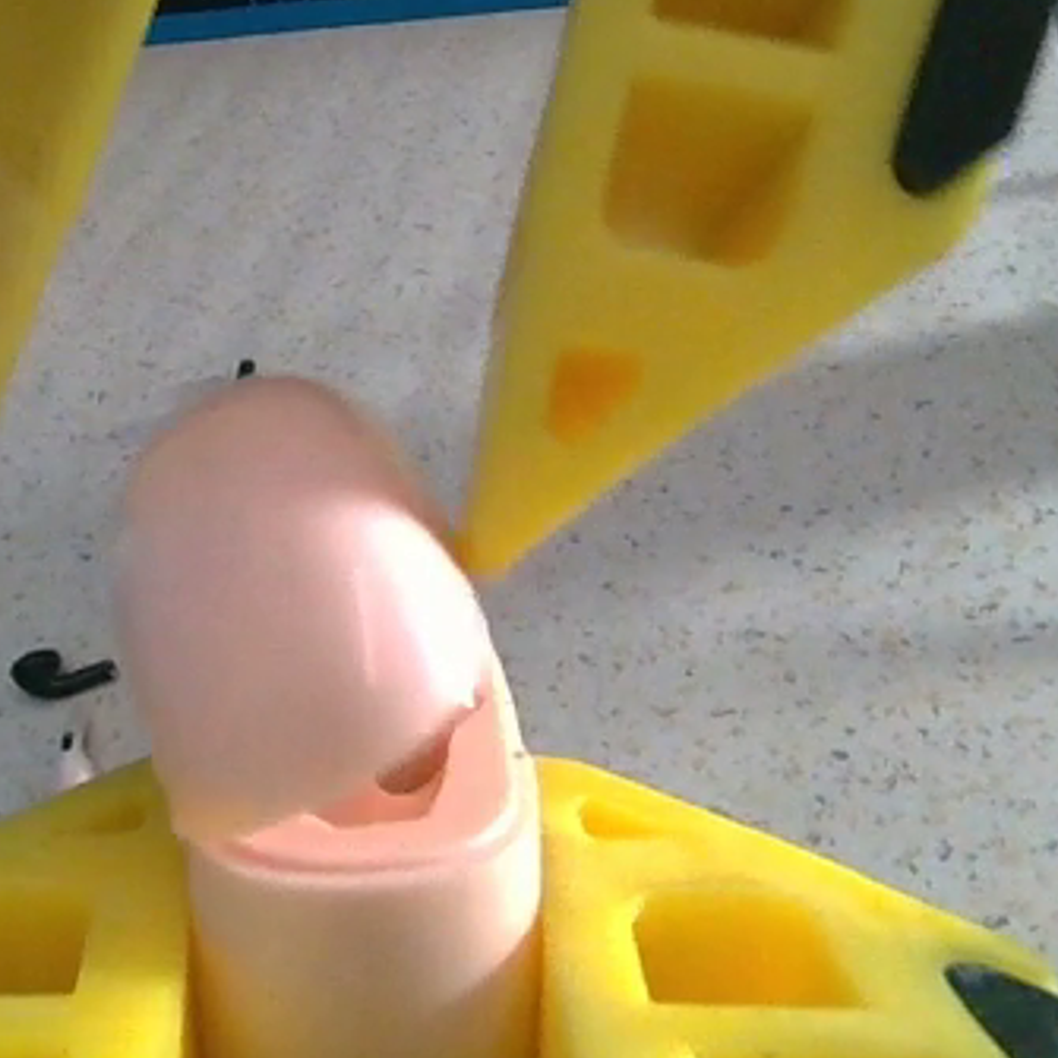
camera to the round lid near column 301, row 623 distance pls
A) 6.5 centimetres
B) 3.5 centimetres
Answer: A
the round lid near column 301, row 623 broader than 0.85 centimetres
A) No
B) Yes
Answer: B
